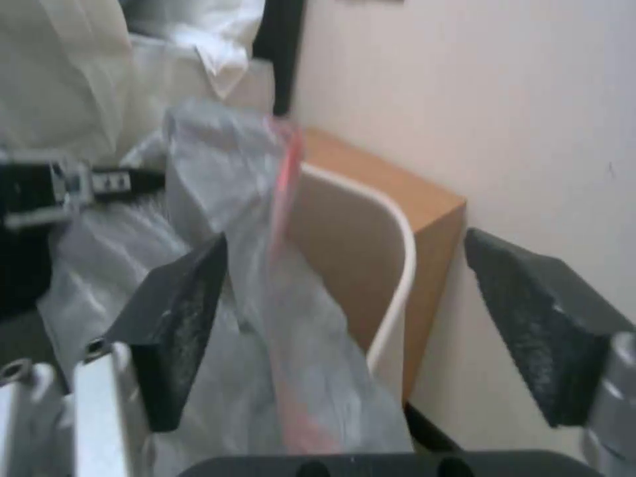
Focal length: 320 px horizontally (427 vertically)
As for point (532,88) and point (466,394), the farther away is point (466,394).
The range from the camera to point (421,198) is 56 centimeters.
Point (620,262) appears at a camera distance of 49 centimeters.
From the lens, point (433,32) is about 60 centimeters away.
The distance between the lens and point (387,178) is 61 centimeters.
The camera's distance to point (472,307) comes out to 64 centimeters.
